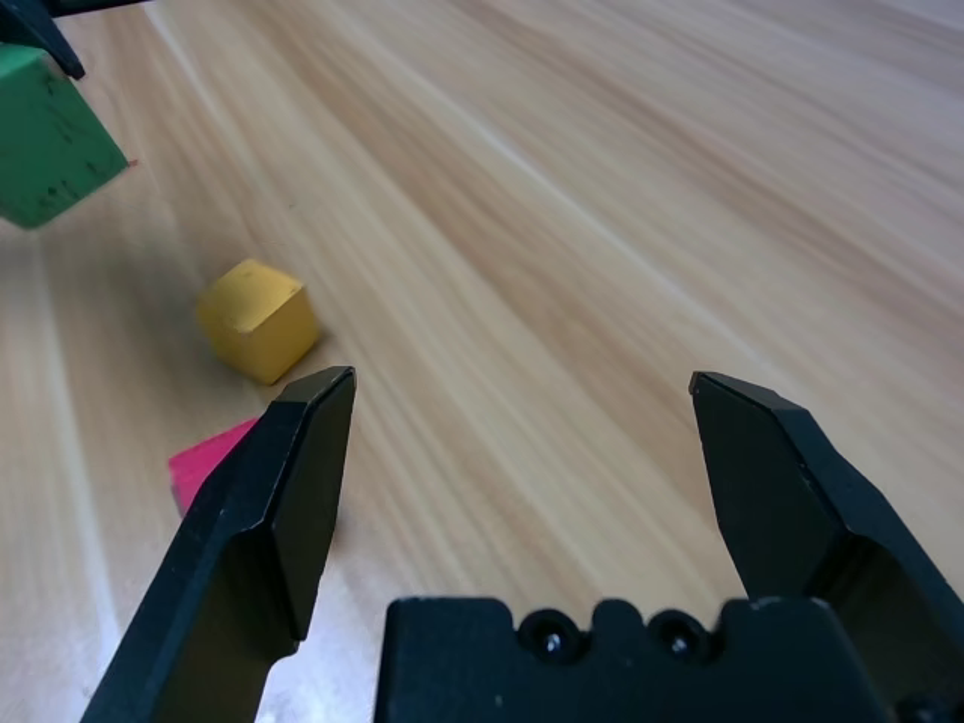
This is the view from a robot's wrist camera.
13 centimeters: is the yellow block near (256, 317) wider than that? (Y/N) N
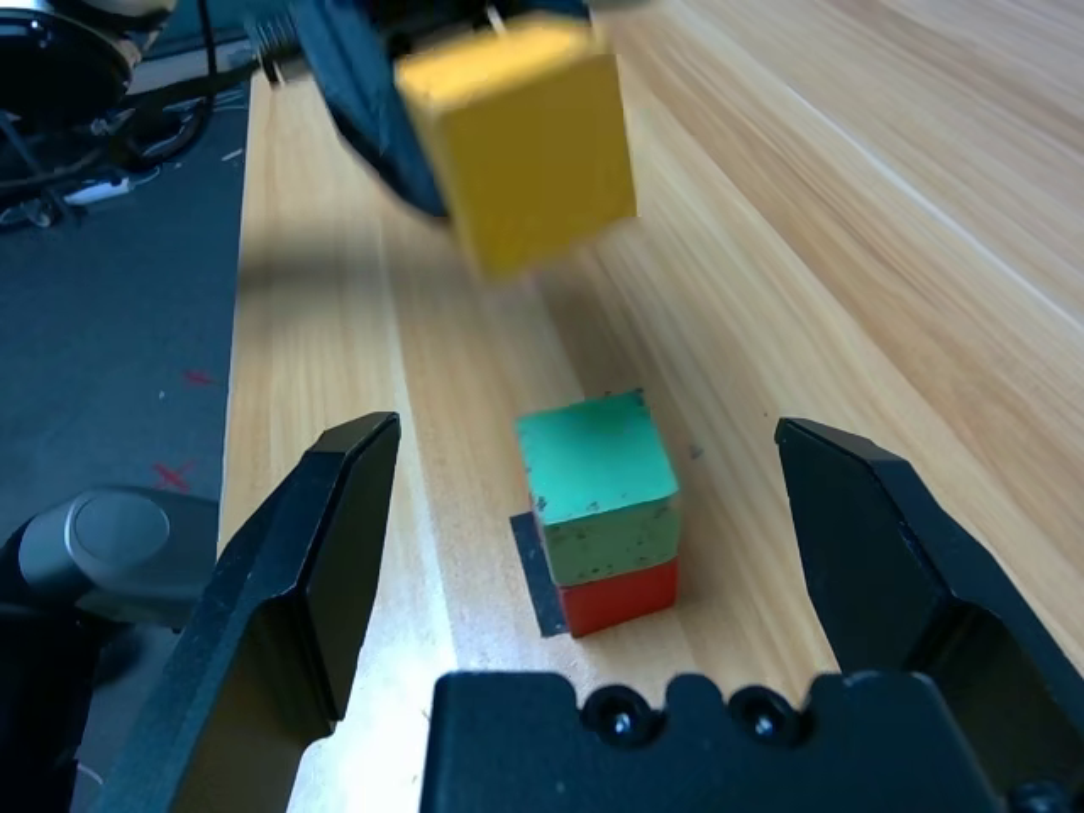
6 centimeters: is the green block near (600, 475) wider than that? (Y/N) N
